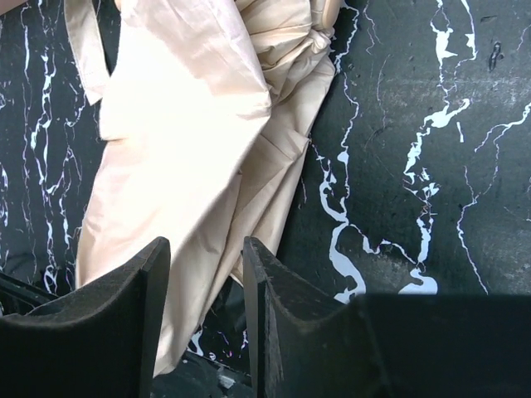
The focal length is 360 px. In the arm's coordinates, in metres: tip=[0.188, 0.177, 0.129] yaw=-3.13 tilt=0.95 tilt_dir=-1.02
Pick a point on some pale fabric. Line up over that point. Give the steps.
Pale fabric: pixel (213, 93)
Spot straight below the gripper: (309, 214)
Error right in the image ≈ -0.039 m
Error up in the image ≈ 0.076 m
Image right, in the arm's axes = (cos(yaw), sin(yaw)) = (cos(-3.13), sin(-3.13)) = (-1.000, -0.012)
Image up, in the arm's axes = (-sin(yaw), cos(yaw)) = (0.012, -1.000)
Move = error right × image right + error up × image up = -0.039 × (-1.000, -0.012) + 0.076 × (0.012, -1.000) = (0.040, -0.076) m
New position = tip + move = (0.188, 0.177) + (0.040, -0.076) = (0.228, 0.101) m
Length of the move = √(0.040² + (-0.076)²) = 0.086 m
Lined up to begin with (within 0.02 m)? 0.086 ≥ 0.02, so no
